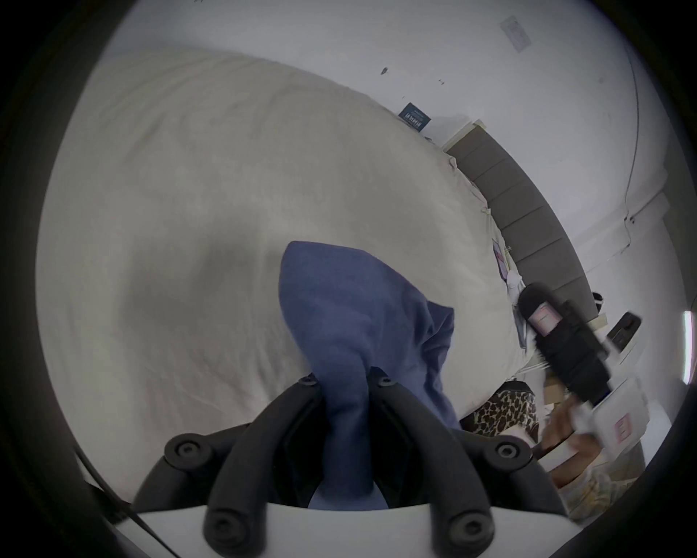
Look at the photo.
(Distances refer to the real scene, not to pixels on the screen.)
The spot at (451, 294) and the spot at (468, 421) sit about 29.5 cm from each other.
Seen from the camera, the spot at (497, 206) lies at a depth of 72.8 cm.
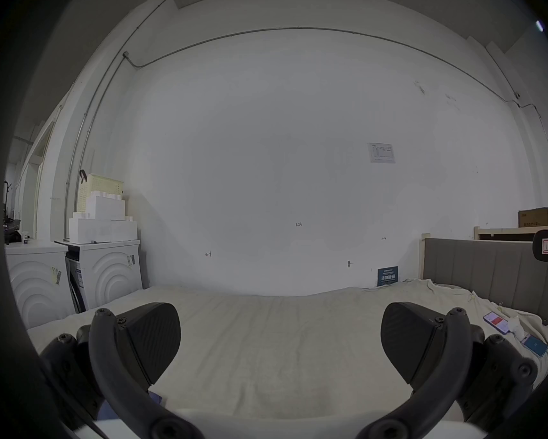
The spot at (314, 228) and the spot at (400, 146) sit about 97.8 cm from each other.
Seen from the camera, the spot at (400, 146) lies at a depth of 113.6 cm.
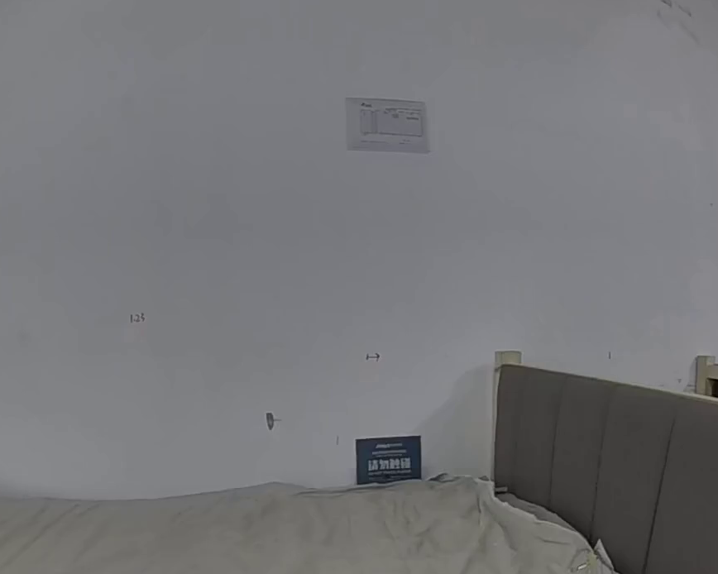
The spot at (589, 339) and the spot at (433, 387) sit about 51.6 cm from each other.
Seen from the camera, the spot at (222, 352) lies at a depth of 115.5 cm.
